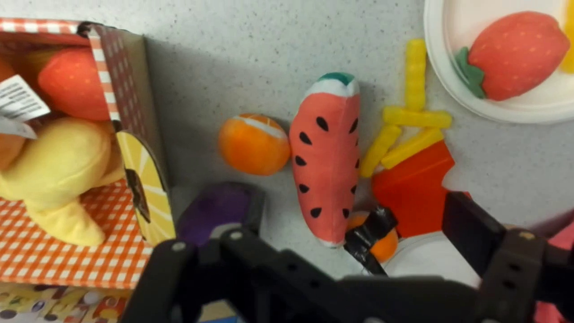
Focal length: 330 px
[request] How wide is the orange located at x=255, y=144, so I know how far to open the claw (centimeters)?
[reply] Approximately 5.3 cm
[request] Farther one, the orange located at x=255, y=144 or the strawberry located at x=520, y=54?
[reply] The orange
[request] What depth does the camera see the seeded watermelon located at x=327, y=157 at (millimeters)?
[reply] Approximately 235 mm
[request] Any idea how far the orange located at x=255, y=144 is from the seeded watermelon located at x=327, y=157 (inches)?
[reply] Approximately 2.1 in
